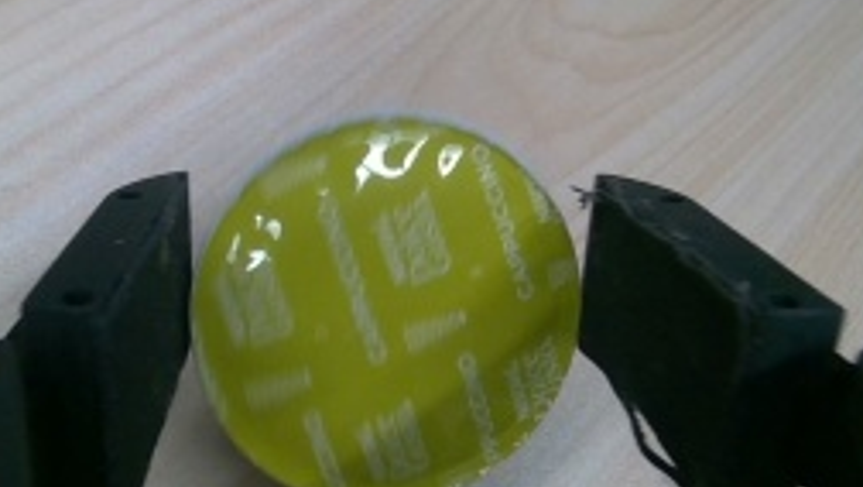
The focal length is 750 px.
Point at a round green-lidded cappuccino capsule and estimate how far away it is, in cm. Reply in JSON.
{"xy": [388, 279], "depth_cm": 8.7}
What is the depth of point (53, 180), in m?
0.135
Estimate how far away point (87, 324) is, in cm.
6.6
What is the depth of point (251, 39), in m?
0.157
